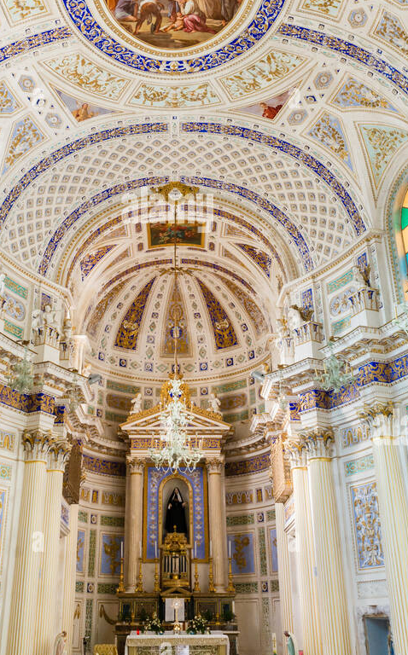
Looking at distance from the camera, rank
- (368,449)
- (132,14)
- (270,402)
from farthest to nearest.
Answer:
(270,402), (368,449), (132,14)

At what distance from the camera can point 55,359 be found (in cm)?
1943

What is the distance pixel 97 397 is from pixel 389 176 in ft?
44.9

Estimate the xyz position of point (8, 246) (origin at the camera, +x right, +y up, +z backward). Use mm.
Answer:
(-5056, 2115, -18730)

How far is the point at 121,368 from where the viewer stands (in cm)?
2804

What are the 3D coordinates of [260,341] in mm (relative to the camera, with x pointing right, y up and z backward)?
(2056, -469, -27216)

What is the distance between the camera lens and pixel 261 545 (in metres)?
25.6

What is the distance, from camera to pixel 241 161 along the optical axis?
19.8 m

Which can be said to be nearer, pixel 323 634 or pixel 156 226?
pixel 323 634

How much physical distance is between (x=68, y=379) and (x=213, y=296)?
9.69 m

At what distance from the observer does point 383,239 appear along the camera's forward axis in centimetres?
1833

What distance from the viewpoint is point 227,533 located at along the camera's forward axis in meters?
26.8

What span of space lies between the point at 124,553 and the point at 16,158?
568 inches

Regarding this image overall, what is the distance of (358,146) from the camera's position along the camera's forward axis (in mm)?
17841

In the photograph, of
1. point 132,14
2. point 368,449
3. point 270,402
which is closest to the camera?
point 132,14

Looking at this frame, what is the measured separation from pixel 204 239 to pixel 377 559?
11.4 metres

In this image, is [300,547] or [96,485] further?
[96,485]

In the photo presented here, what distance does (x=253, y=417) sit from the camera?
87.2ft

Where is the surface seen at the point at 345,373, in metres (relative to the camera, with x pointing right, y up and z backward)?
(3.51, -1.10, -18.78)

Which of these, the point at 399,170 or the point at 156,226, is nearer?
the point at 399,170

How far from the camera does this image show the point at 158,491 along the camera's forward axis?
87.2 ft

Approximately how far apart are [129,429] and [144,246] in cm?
662

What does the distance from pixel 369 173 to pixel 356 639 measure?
35.4 ft
